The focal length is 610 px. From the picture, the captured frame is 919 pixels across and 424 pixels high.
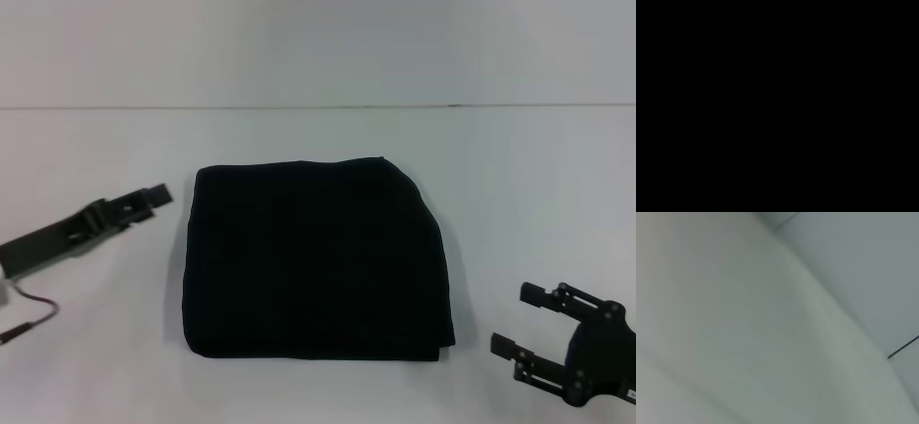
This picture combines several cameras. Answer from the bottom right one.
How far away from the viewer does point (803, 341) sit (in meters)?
0.747

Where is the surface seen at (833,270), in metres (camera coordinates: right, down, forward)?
(0.101, -0.085, 1.102)

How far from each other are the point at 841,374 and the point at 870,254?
350mm

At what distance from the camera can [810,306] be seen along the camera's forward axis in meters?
0.914

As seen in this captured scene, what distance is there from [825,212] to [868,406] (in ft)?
1.237

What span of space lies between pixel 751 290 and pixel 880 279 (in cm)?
48.1

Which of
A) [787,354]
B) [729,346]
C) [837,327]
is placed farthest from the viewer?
[837,327]

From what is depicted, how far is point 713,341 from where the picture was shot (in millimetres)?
497

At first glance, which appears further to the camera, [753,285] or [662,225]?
[753,285]

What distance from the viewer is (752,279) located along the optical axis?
0.727 meters

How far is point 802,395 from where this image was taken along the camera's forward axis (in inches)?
23.97

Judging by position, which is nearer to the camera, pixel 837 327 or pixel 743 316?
pixel 743 316

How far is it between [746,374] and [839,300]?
2.090 feet

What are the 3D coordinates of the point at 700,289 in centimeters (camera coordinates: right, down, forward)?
(-6.8, -2.5, 55.0)

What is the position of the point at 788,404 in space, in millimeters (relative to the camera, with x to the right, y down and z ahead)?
(10, 79, 556)

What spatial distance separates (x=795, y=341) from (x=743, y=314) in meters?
0.123

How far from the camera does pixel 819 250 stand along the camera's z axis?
1.082 meters

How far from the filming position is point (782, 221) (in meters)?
1.045

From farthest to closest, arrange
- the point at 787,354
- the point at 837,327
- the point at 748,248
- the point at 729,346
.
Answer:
the point at 837,327 > the point at 748,248 > the point at 787,354 > the point at 729,346

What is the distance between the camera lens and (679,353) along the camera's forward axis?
1.412 feet

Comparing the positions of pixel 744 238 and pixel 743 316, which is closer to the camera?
pixel 743 316

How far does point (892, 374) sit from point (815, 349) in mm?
416

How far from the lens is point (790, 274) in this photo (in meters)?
0.936
